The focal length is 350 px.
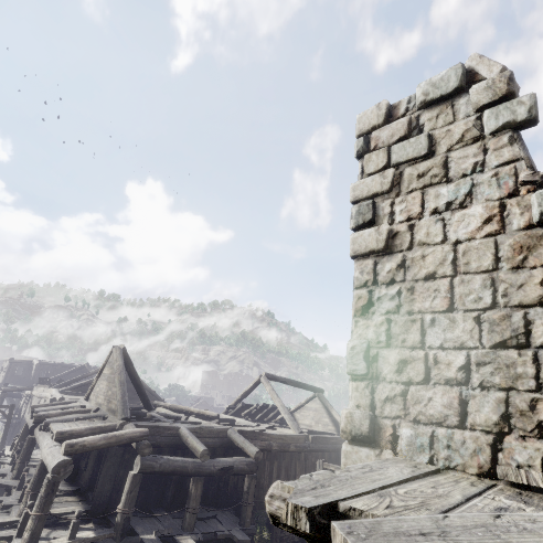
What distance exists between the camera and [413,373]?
400 centimetres

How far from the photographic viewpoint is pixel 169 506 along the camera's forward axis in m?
12.9

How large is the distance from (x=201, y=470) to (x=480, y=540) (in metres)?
12.4

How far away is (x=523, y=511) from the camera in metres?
2.32

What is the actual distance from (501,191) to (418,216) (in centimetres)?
91

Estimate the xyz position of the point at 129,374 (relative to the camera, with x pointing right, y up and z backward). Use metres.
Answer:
(-7.62, -5.61, -18.53)

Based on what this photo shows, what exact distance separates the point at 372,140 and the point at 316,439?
1671 centimetres

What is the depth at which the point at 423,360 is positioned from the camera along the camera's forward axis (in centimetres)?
397

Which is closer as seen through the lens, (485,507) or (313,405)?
(485,507)

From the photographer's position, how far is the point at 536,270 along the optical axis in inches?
140

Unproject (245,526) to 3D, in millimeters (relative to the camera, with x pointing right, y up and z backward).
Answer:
(-965, -9528, -12358)

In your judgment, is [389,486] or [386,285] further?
[386,285]

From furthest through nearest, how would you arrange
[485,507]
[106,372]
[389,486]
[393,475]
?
[106,372], [393,475], [389,486], [485,507]

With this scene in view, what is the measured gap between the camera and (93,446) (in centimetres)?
1048

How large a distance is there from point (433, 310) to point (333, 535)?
9.84 feet

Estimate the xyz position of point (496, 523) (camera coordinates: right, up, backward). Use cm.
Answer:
(114, -129, -169)

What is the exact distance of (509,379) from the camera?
133 inches

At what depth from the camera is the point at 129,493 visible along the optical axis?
10509 millimetres

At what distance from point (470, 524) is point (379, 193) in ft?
13.7

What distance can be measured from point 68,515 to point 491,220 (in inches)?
577

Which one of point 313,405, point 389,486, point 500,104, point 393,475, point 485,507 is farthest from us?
point 313,405

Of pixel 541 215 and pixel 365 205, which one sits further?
pixel 365 205

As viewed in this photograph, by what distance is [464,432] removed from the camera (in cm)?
348
